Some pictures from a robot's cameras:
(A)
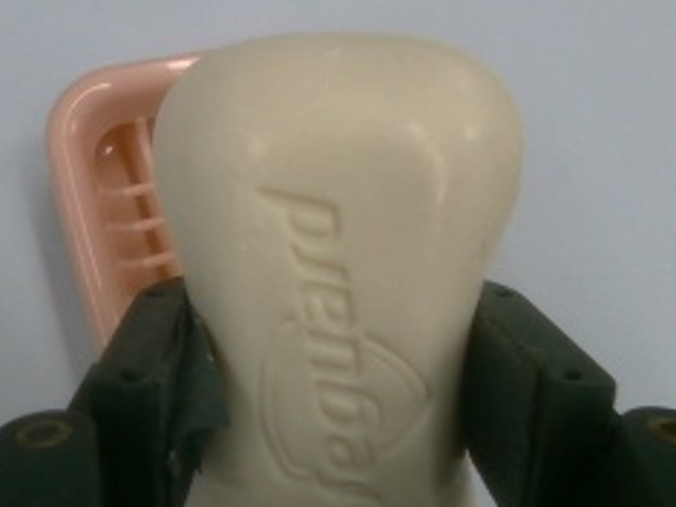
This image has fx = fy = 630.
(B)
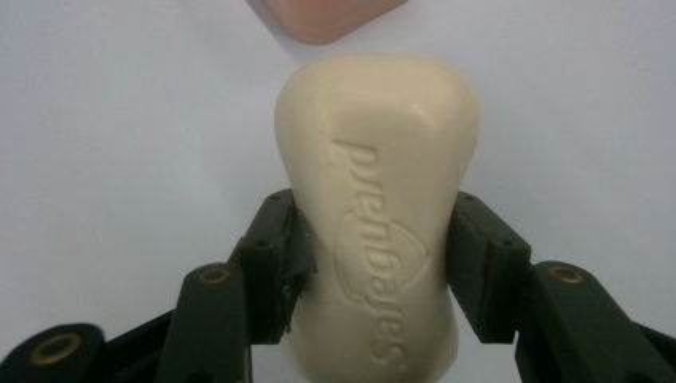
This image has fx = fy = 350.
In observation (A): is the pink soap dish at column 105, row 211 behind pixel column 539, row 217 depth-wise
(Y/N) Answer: N.
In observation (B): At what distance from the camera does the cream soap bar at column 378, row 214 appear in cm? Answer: Approximately 8.1 centimeters.
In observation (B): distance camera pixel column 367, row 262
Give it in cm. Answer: I'd say 8.2 centimeters.
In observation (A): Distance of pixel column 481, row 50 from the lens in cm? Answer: Close to 22.2 centimeters.
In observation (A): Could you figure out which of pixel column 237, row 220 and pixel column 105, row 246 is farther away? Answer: Pixel column 105, row 246.
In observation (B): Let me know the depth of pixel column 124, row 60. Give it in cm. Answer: 17.9 centimeters, roughly.
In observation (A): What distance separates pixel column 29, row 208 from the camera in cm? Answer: It's roughly 16.2 centimeters from the lens.
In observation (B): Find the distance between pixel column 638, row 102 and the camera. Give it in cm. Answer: The camera is 18.8 centimeters from pixel column 638, row 102.
